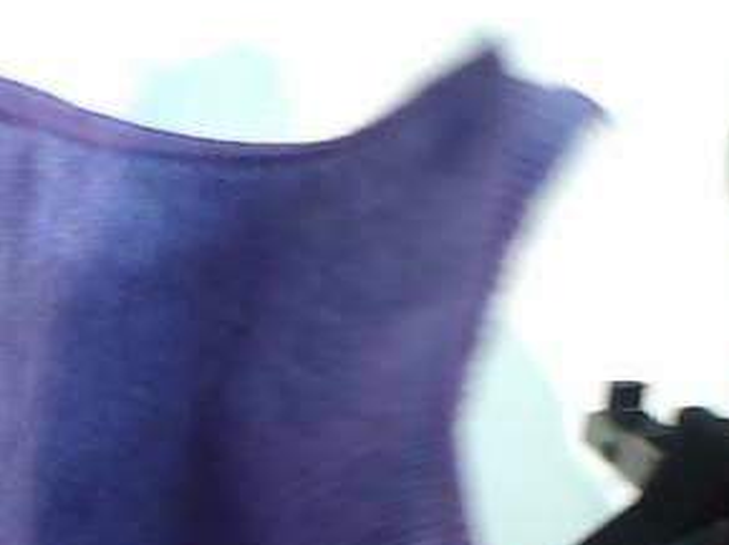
[INFO] the spot at pixel <129, 84> distance from viewpoint: 27.6 centimeters
[INFO] distance between the spot at pixel <39, 59> and the spot at pixel <462, 46>: 17.5 centimeters
[INFO] distance camera to the spot at pixel <109, 392>: 26.8 centimeters
